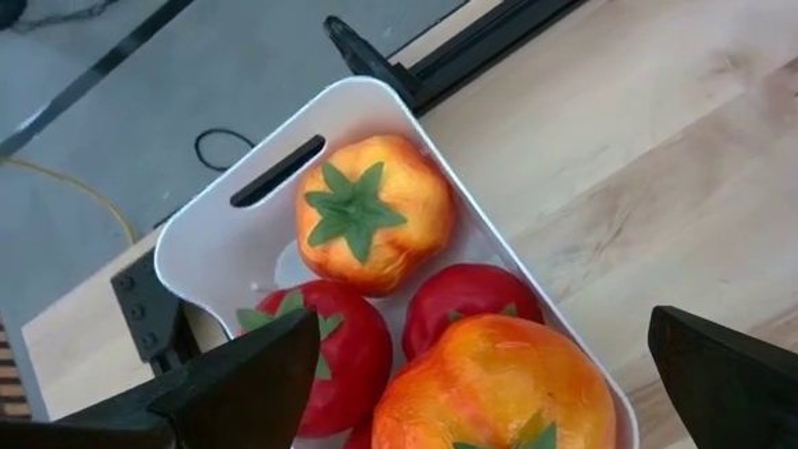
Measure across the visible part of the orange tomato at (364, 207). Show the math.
Actual span ≈ 6.2 cm
Edges: (327, 163), (415, 267)
Apparent span = √((415 - 327)² + (267 - 163)²) = 136 px
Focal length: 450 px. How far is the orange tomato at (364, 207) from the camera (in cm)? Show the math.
Depth = focal length × actual span / apparent span = 450 × 6.2 / 136 = 20.5 cm
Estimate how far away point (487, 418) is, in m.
0.126
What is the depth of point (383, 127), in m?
0.217
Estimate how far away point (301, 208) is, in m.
0.208
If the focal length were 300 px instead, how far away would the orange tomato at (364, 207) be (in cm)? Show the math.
Depth = focal length × actual span / apparent span = 300 × 6.2 / 136 = 13.7 cm
